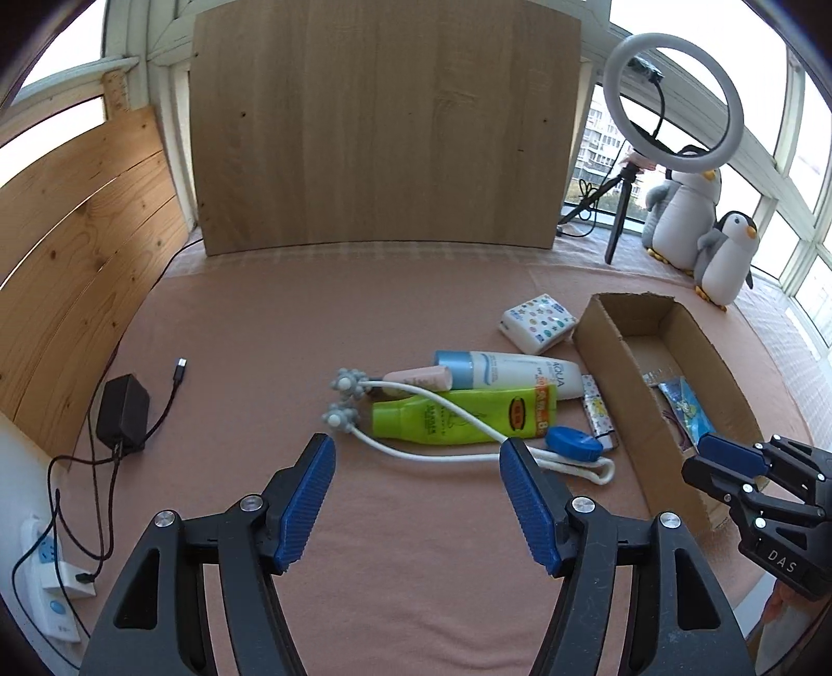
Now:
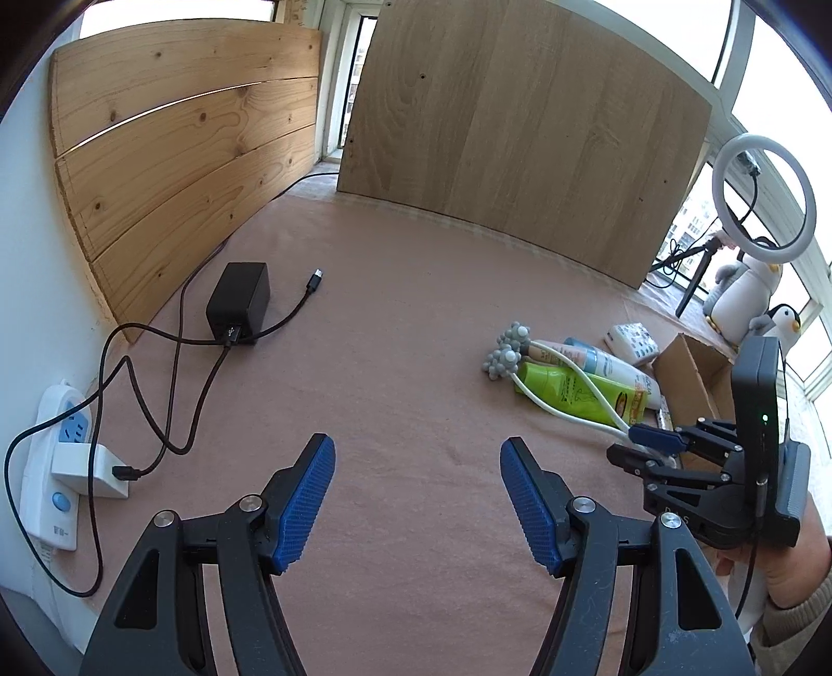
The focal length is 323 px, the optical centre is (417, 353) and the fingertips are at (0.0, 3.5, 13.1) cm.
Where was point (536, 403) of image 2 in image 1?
[386, 452]
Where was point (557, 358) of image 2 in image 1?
[407, 391]
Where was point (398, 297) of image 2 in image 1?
[253, 363]
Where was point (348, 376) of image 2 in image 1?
[212, 462]
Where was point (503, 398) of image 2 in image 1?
[359, 451]
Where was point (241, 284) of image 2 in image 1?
[114, 403]
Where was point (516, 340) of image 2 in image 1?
[342, 394]
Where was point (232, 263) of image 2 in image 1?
[108, 382]
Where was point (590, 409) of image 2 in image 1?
[471, 432]
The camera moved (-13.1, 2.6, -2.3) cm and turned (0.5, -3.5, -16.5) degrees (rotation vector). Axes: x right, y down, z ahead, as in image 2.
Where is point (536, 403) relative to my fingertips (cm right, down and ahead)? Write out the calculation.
In image 1: (386, 452)
Lens distortion: small
Without the rotation = (386, 452) rotated by (-0.5, 3.5, 16.5) degrees = (378, 444)
Disparity in x = 378 − 536 = -158 px
Pixels from centre = 378 − 417 = -39 px
Depth = (focal length × move right − pixels from centre × move ahead) / disparity = (323 × (-13.1) − (-39) × (-2.3)) / (-158) = (-4231.3 − 89.7) / (-158) = -4321 / (-158) = 27.3 cm
Right of the camera ≈ 10.7 cm
Down from the camera ≈ 4.5 cm
From the fingertips = (right, down, depth) − fingertips = (10.7, 4.5, 27.3) − (0.0, 3.5, 13.1) = (10.7, 1.0, 14.2) cm
Between the fingers? no
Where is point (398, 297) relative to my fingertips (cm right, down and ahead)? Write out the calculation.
In image 1: (253, 363)
Lens distortion: too large to triangulate
Depth ≈ 34.1 cm
Right of the camera = (x − centre x) × depth / focal length = (398 − 417) × 34.1 / 323 = -2.0 cm
Down from the camera = (y − centre y) × depth / focal length = (297 − 353) × 34.1 / 323 = -5.9 cm
From the fingertips = (right, down, depth) − fingertips = (-2.0, -5.9, 34.1) − (0.0, 3.5, 13.1) = (-2.0, -9.4, 21.0) cm
Between the fingers? no
